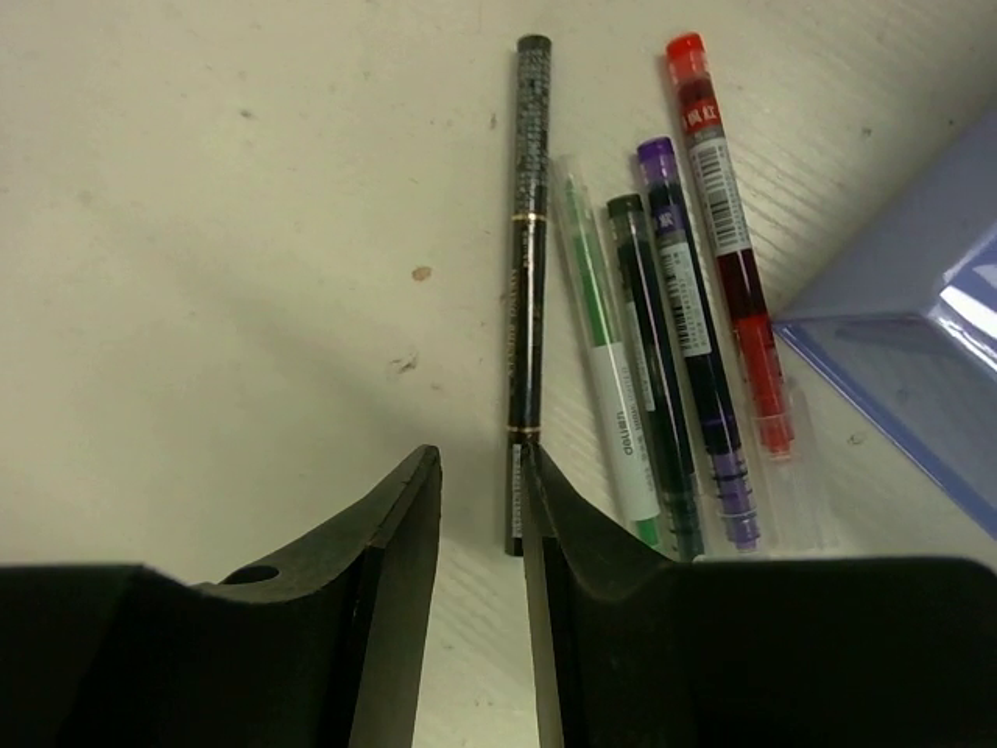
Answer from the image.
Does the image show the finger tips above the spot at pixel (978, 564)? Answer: Yep
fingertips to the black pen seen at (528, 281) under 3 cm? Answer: Nope
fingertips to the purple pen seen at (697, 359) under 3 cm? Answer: Nope
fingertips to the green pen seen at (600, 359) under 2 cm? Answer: Nope
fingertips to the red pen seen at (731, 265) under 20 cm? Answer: Yep
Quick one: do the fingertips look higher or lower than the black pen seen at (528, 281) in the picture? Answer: Lower
